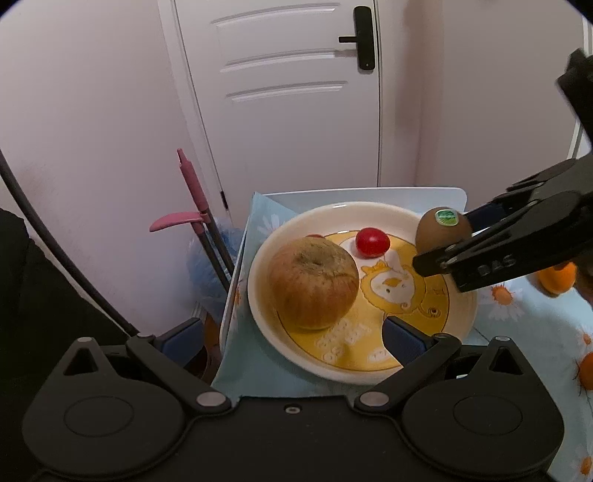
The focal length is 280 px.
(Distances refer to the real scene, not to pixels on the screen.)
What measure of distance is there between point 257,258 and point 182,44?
43.13 inches

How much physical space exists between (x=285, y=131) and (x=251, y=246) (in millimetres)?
987

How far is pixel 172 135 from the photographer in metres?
0.941

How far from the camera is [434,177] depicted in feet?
3.284

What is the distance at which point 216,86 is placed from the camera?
0.951 meters

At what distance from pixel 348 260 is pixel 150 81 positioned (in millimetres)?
982

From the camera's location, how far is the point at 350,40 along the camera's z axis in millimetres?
779

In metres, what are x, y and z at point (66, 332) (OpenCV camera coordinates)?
(-0.333, 0.111, 0.291)

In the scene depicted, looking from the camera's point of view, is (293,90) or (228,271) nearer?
(228,271)

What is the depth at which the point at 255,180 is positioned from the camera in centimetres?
127.2

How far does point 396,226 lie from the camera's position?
0.942ft

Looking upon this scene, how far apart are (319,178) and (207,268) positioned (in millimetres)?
684

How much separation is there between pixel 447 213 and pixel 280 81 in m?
1.011

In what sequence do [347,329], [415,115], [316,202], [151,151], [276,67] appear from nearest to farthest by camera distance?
[347,329] → [316,202] → [151,151] → [276,67] → [415,115]

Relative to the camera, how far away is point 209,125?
42.24 inches

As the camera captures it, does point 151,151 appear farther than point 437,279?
Yes

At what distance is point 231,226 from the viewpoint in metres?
0.895

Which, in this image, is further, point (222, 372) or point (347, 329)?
point (347, 329)

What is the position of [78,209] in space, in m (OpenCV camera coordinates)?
(-0.506, -0.110, 0.497)

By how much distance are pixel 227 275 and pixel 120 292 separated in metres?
0.342

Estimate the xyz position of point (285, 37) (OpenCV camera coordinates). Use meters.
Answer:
(-0.031, -0.831, 0.808)

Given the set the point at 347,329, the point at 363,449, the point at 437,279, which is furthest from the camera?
the point at 437,279

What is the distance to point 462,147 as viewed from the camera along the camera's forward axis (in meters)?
0.721
